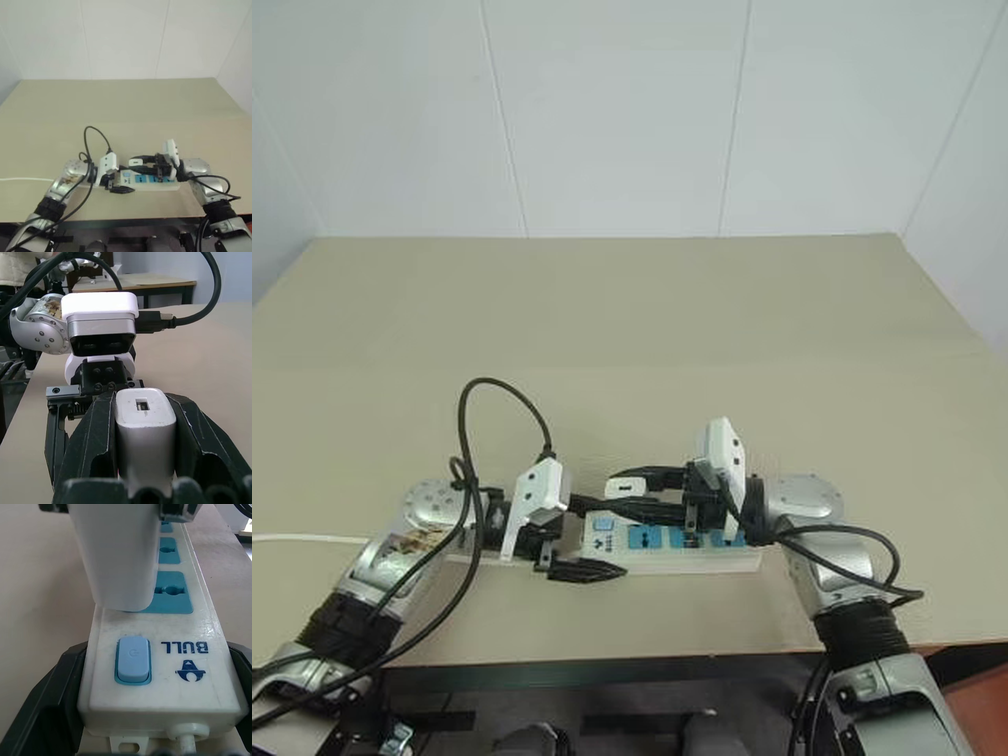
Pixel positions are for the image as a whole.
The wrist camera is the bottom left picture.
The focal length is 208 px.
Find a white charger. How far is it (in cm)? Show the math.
Location: (117, 556)
Edge pixels: (82, 557), (158, 557)
Span in the image = 158 - 82 = 76 px
Actual span: about 2.6 cm
Distance = focal length * actual span / span in the image = 208 * 2.6 / 76 = 7.1 cm
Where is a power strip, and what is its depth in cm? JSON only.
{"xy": [196, 677], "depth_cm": 7.5}
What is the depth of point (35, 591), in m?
0.15
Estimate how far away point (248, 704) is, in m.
0.07
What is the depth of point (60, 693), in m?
0.06
